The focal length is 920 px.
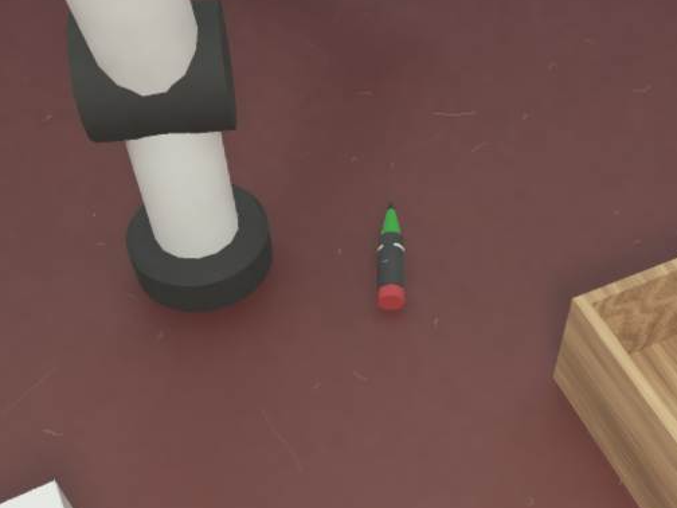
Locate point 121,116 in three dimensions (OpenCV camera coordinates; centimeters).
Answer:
(-11.0, -7.0, 48.1)

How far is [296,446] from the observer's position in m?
0.53

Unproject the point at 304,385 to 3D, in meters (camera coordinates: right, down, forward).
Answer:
(-0.021, 0.080, 0.559)

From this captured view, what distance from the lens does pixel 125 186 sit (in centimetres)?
67.6

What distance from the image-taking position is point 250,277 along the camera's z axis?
0.59m

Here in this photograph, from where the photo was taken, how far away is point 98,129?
0.49m

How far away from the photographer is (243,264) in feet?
1.90

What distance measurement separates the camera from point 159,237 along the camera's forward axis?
0.58 metres

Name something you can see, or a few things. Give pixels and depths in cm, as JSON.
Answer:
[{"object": "marker", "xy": [391, 264], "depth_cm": 59.4}]

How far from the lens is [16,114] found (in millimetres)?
731

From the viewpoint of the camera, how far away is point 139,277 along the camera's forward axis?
0.60 m
